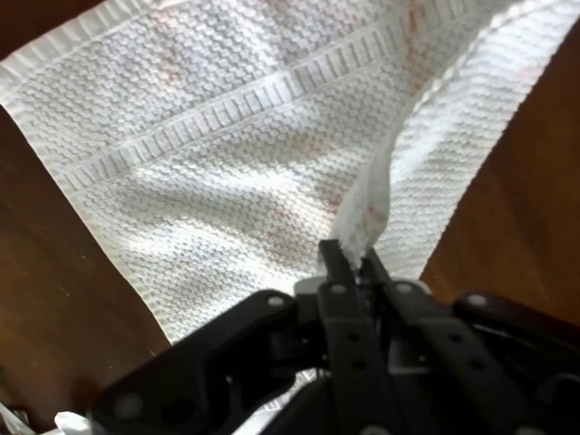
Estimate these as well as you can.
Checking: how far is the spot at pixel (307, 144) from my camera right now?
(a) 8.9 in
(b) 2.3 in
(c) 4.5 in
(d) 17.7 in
a

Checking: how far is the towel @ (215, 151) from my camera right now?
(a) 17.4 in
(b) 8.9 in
b

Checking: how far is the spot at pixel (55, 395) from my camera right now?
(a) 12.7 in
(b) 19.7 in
a

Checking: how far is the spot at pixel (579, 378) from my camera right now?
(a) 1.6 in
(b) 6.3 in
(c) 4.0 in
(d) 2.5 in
c

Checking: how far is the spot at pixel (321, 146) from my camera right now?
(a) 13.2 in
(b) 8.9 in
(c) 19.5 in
b

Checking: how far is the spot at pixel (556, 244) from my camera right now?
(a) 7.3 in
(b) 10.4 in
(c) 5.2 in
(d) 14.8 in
b

